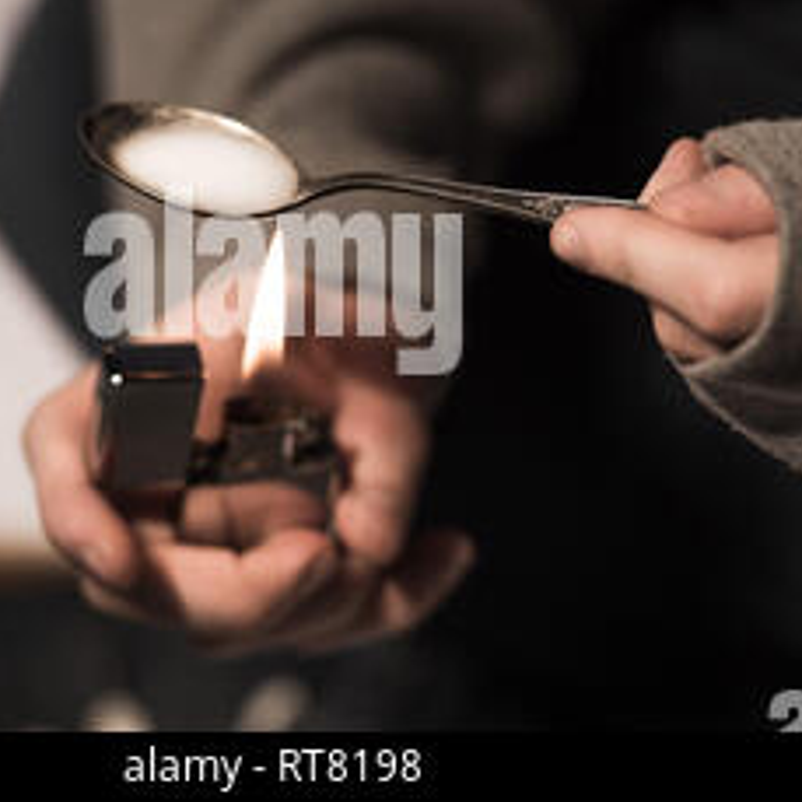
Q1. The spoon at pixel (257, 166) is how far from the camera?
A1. 44.0 centimetres.

